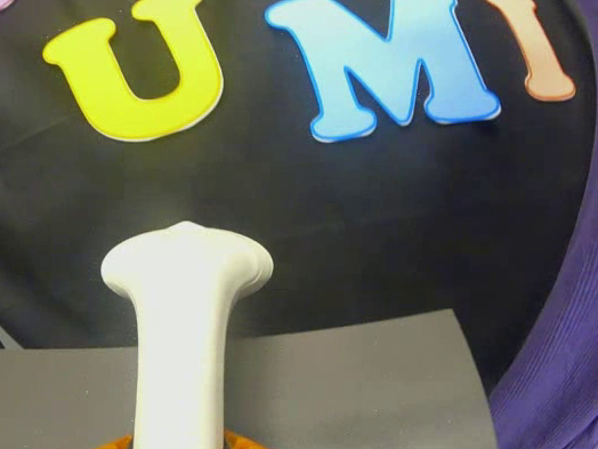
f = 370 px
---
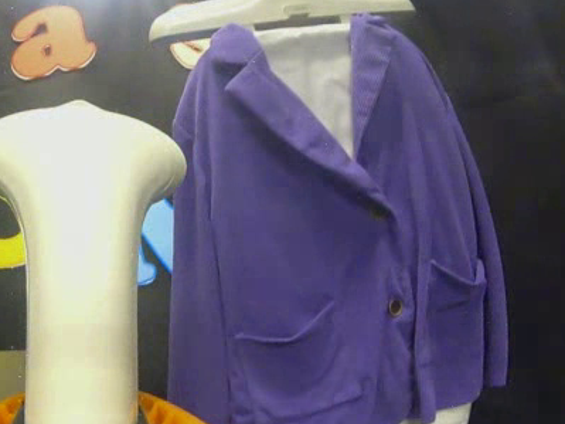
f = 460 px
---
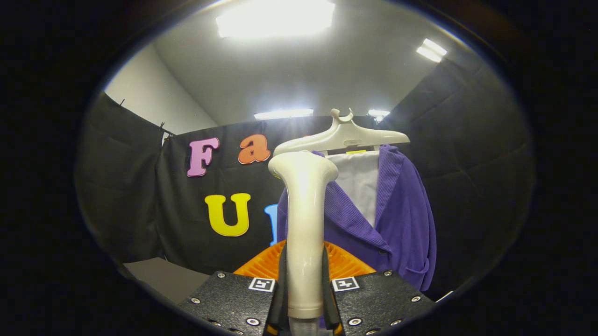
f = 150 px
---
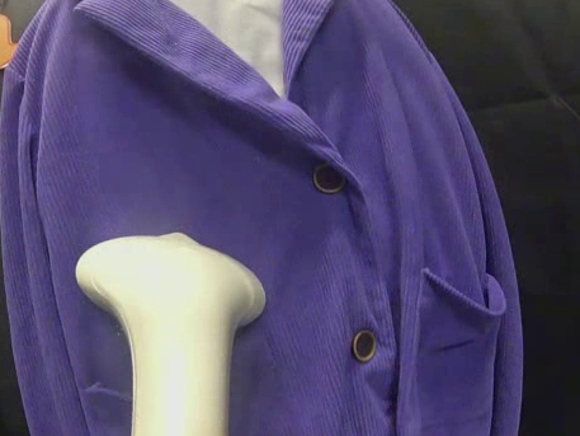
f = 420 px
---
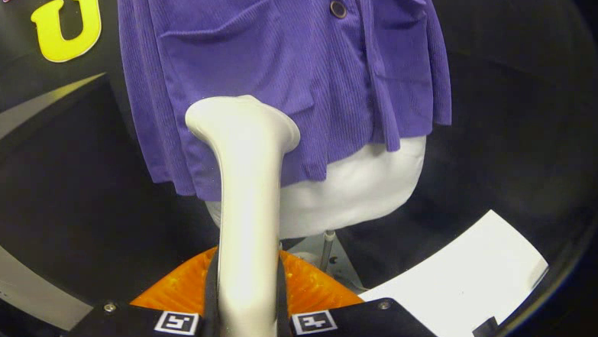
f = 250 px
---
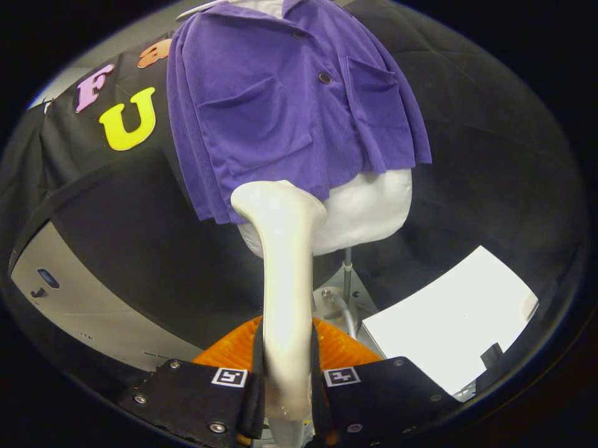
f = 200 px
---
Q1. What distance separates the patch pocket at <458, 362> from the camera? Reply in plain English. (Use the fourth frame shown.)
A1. I'd say 29.1 centimetres.

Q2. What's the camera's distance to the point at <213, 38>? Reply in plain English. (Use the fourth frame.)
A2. It's roughly 27.1 centimetres from the lens.

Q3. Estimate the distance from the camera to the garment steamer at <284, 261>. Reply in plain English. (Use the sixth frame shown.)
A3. Estimated at 13.1 centimetres.

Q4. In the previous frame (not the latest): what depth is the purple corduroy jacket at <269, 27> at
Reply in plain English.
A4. It's 21.2 centimetres away.

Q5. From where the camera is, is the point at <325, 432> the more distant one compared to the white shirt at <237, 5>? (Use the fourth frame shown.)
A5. No

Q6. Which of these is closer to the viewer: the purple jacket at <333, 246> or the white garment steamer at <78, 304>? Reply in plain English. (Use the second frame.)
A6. The white garment steamer is nearer.

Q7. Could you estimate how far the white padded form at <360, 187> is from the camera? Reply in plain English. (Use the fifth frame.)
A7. Depth: 32.6 centimetres.

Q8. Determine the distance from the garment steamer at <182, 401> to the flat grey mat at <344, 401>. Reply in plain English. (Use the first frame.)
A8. It comes to 14.3 centimetres.

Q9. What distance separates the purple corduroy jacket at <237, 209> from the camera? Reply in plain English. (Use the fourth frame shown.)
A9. It's about 26.8 centimetres away.

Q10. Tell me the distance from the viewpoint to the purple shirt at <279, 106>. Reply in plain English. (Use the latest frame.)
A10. The camera is 24.3 centimetres from the purple shirt at <279, 106>.

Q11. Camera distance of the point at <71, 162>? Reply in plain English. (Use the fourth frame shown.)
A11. I'd estimate 24.3 centimetres.

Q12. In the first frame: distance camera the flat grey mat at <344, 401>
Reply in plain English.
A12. 21.6 centimetres, roughly.

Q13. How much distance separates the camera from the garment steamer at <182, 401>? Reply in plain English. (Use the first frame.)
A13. Looks like 10.8 centimetres.

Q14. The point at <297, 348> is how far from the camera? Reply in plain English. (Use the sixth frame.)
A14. 9.4 centimetres, roughly.

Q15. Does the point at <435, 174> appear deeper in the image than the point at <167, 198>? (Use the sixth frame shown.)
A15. Yes

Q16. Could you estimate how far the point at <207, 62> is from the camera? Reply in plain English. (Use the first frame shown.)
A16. The depth is 57.7 centimetres.

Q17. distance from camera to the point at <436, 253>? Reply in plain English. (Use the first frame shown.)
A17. The point at <436, 253> sits about 74.6 centimetres away.

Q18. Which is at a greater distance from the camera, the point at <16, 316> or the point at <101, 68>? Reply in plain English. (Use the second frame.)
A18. It would be the point at <101, 68>.

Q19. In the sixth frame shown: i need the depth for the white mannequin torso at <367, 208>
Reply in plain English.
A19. Estimated at 32.7 centimetres.

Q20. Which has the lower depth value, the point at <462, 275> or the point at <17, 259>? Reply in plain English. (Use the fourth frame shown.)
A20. The closer one is the point at <17, 259>.

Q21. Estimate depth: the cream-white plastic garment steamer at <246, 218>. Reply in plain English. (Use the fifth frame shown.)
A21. 12.2 centimetres.

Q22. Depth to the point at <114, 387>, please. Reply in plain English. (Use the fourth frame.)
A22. Somewhere near 22.0 centimetres.

